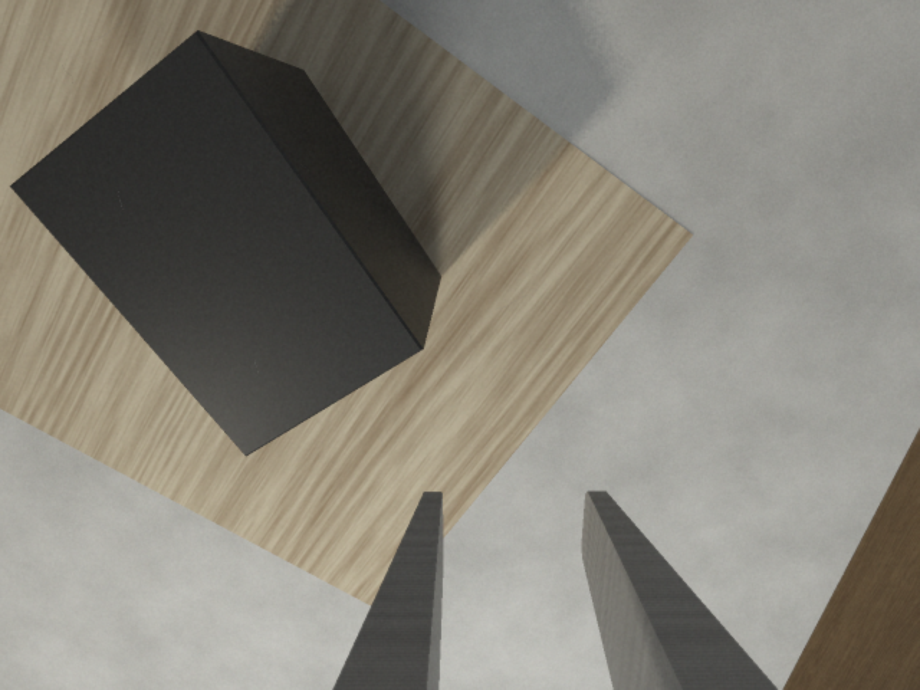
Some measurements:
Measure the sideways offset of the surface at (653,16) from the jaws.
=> right: 2.6in
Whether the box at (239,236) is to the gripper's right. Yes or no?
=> no
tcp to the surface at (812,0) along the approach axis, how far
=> 6.3in
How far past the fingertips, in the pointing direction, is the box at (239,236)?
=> 2.6in
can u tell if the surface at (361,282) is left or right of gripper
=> left
